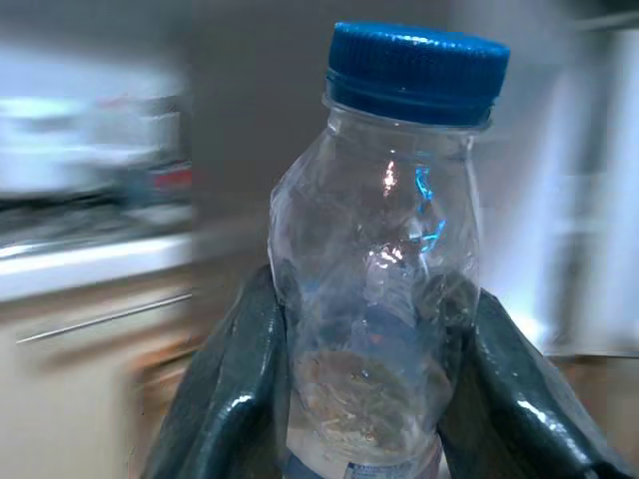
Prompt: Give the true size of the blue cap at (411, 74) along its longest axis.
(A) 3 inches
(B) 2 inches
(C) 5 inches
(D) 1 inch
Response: (D)

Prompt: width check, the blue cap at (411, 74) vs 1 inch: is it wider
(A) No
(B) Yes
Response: (A)

